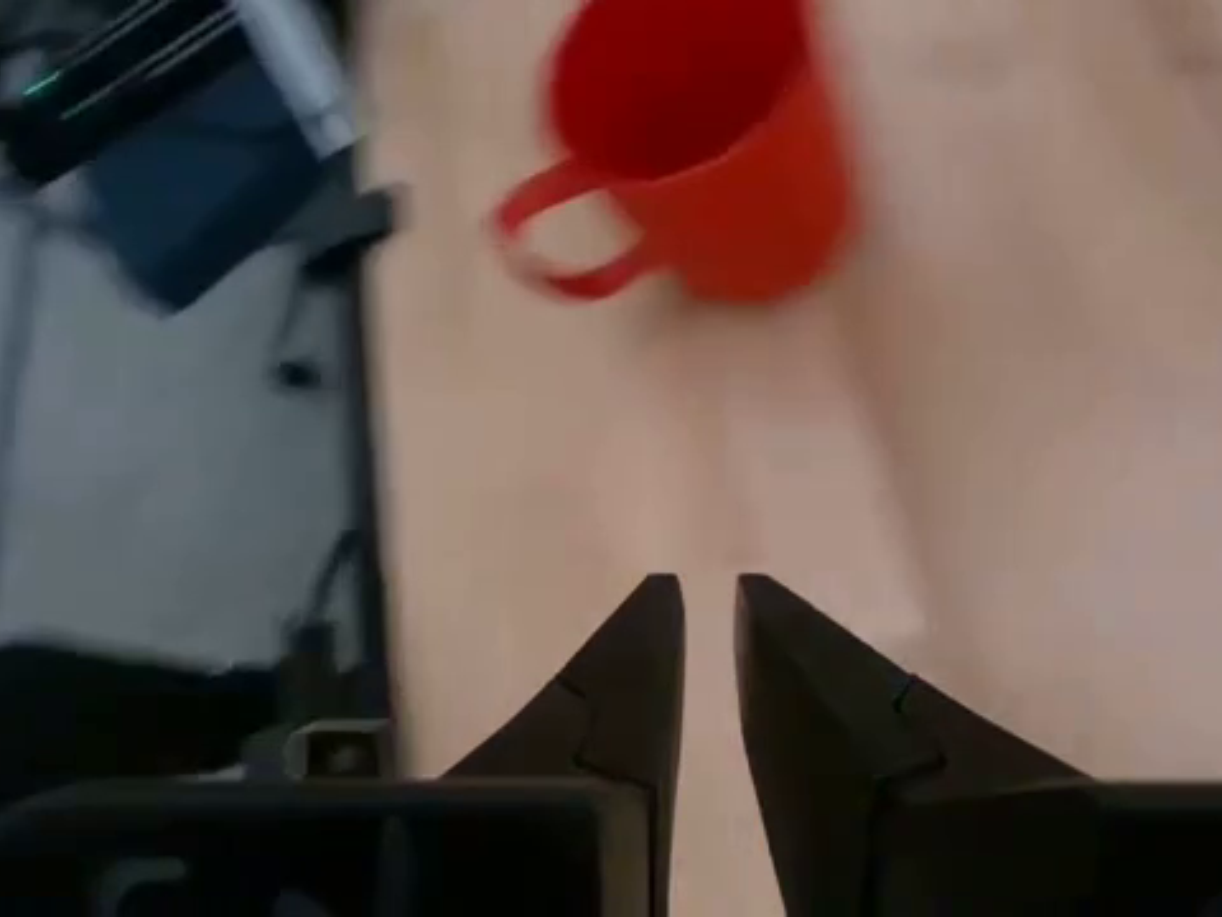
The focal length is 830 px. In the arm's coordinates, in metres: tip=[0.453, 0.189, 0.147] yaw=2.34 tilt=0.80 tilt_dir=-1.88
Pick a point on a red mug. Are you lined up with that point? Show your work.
Red mug: at (693, 123)
Where the gripper would land if lowered vertically: (911, 678)
Offset right in the picture ≈ -0.052 m
Offset up in the picture ≈ 0.194 m
Picture right, in the arm's axes = (cos(yaw), sin(yaw)) = (cos(2.34), sin(2.34)) = (-0.696, 0.718)
Picture up, in the arm's axes = (-sin(yaw), cos(yaw)) = (-0.718, -0.696)
Move = offset right × picture right + offset up × picture up = -0.052 × (-0.696, 0.718) + 0.194 × (-0.718, -0.696) = (-0.103, -0.172) m
Target = tip + move = (0.453, 0.189) + (-0.103, -0.172) = (0.350, 0.017) m
Length of the move = √((-0.103)² + (-0.172)²) = 0.200 m
Lined up (within 0.02 m)? 0.200 ≥ 0.02, so no
